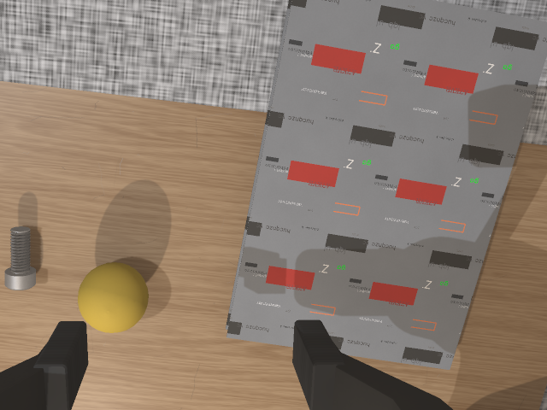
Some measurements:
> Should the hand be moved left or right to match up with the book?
Right.
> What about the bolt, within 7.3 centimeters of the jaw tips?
No.
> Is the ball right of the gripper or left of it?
Left.
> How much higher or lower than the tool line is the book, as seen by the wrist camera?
3.8 centimeters up.
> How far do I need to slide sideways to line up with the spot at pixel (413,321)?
14.4 centimeters to the right.
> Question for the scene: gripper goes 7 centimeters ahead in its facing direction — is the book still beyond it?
Yes.
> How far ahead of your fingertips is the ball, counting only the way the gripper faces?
~10.9 centimeters.
